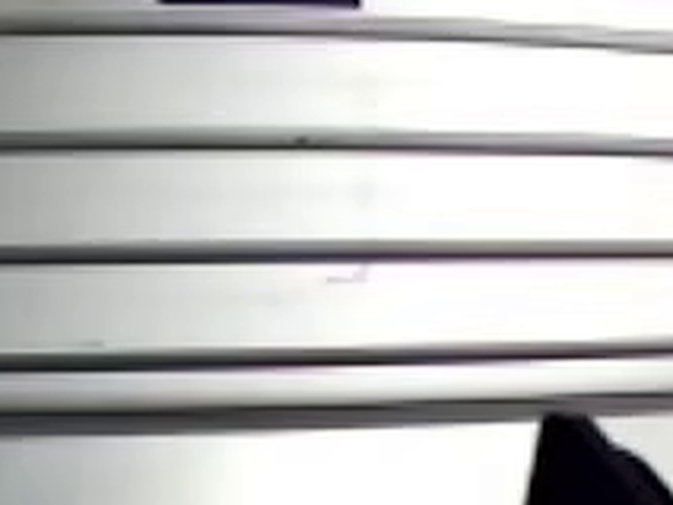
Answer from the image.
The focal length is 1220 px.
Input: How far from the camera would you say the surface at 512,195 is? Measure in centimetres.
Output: 56 cm from the camera.
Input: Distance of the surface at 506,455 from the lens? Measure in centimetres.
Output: Approximately 59 cm.
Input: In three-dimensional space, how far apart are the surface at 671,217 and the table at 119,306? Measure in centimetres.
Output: Approximately 27 cm.
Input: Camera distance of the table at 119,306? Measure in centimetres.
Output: 53 cm.
